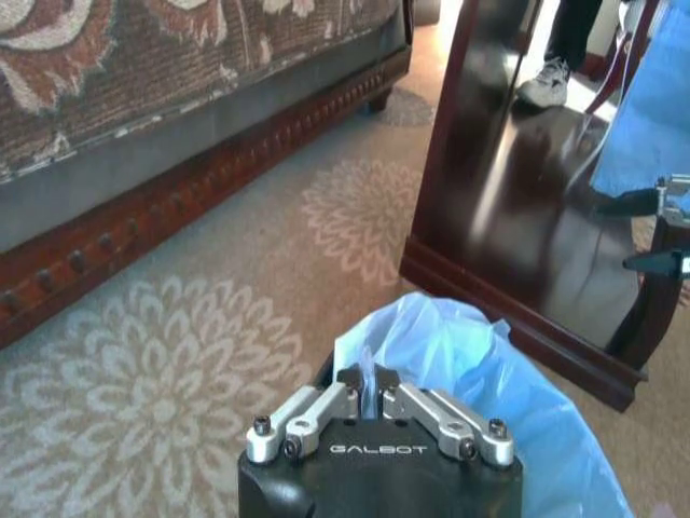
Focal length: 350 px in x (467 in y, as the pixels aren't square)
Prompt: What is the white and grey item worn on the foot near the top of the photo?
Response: A shoe

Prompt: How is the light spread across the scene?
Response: Uneven, with bright patches near the top

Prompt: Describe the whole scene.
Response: A robot gripper is holding thin blue plastic above a beige carpet with a pale floral pattern. A piece of upholstered furniture with a dark wooden base is on the left, and dark polished wooden furniture is on the right. More blue material and part of another gripper show at the right edge, and someone's shoe is visible near the top.

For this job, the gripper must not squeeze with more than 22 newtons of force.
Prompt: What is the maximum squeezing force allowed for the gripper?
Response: 22 newtons

Prompt: Could you figure out which of point [593, 234] and point [24, 153] is farther away?
Response: Point [593, 234]

